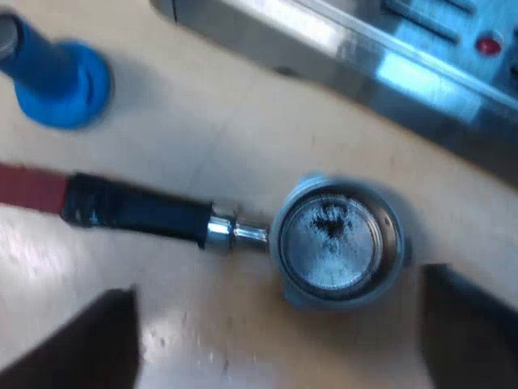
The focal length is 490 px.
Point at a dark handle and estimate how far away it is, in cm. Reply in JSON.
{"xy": [98, 202], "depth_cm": 23.9}
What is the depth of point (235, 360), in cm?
25.0
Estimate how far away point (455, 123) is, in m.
0.22
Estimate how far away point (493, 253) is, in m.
0.25
